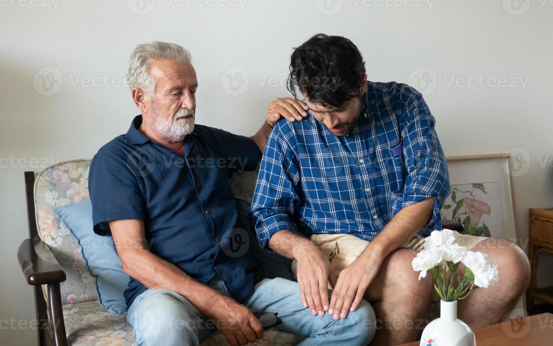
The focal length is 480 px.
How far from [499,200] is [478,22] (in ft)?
3.46

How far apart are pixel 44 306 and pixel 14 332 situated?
0.38 m

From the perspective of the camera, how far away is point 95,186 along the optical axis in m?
1.66

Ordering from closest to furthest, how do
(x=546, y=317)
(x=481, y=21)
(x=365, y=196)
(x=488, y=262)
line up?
1. (x=488, y=262)
2. (x=546, y=317)
3. (x=365, y=196)
4. (x=481, y=21)

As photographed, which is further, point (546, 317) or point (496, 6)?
point (496, 6)

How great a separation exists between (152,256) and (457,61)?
212cm

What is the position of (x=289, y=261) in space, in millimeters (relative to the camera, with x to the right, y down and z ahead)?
(52, 370, 2008)

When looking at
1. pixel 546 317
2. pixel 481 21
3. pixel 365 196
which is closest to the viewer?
pixel 546 317

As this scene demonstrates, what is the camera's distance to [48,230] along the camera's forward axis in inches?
73.0

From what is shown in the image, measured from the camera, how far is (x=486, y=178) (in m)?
2.82

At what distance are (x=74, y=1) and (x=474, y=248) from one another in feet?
6.12

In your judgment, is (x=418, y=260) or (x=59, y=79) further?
(x=59, y=79)

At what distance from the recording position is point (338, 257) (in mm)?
1750

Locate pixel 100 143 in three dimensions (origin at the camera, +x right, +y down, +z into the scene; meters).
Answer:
(-0.78, -0.13, 2.12)

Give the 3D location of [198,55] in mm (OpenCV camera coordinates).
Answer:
(-361, -546, 2236)

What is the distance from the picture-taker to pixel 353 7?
2.53 m

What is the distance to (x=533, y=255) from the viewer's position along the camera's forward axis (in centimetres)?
293

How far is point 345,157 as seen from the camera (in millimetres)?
1833

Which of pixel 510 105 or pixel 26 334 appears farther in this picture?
pixel 510 105

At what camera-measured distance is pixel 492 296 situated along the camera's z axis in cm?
155

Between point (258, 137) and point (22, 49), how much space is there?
104 cm

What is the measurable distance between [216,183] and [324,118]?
1.63ft

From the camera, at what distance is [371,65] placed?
2604mm
